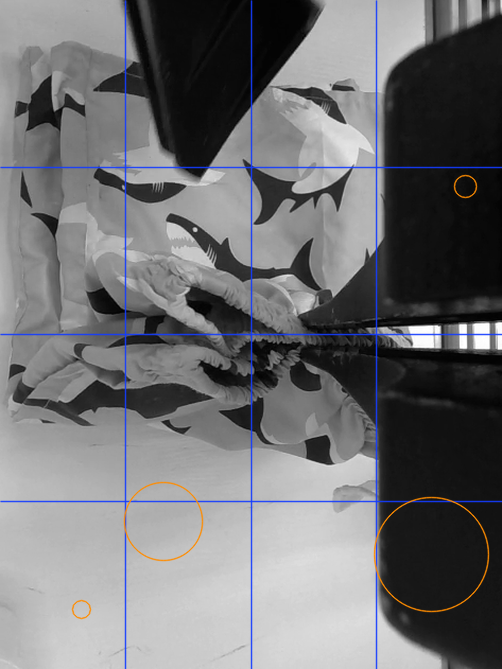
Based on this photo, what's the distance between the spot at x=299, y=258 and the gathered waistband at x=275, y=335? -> 14.9 centimeters
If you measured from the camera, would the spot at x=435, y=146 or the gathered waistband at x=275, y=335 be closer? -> the spot at x=435, y=146
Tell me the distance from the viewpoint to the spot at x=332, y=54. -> 37.8 centimeters
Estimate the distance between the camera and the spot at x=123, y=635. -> 30.3 centimeters
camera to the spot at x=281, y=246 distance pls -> 28.0 centimeters
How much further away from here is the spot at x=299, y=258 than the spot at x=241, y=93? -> 12.9 centimeters
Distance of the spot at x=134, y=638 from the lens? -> 30.5 centimeters
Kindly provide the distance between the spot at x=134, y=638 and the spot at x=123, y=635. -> 0.8 centimeters
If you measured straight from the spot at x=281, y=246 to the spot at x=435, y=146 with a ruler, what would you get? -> 25.2 centimeters
